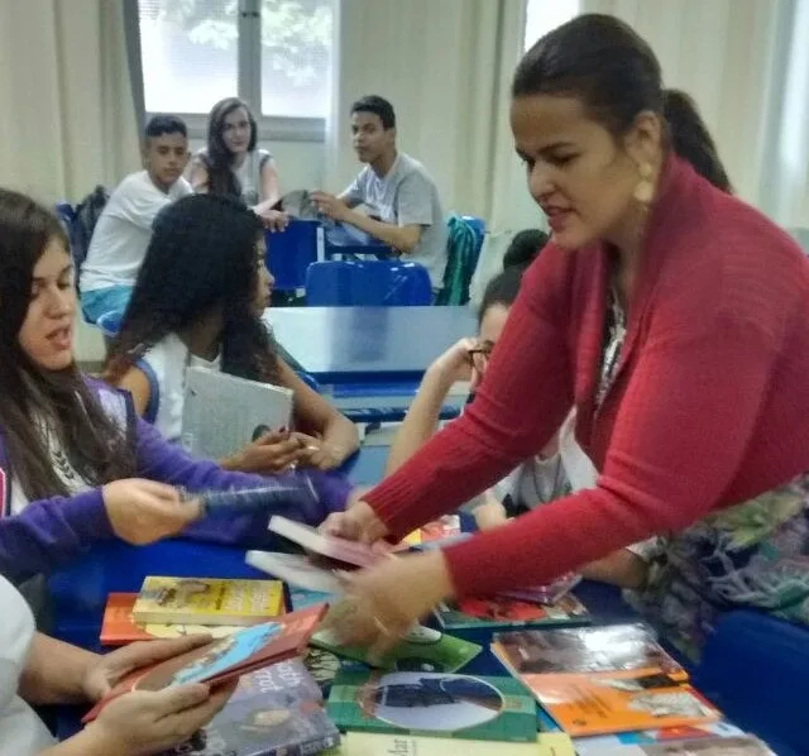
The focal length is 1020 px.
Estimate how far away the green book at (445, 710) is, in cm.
102.0
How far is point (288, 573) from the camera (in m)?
1.157
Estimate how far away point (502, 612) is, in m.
1.259
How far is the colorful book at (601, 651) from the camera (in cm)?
115.7
